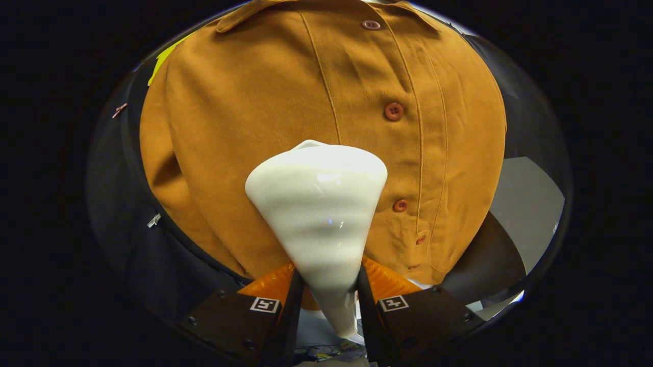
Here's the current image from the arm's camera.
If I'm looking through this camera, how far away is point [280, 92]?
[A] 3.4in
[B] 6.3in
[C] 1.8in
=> A
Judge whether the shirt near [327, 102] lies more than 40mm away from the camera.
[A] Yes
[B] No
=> A
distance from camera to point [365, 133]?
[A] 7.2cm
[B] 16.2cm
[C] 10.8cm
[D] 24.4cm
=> C
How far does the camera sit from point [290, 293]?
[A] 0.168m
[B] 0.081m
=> B
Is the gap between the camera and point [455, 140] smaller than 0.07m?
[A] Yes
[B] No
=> B
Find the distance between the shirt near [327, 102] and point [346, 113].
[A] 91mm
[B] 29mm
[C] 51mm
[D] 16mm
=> D
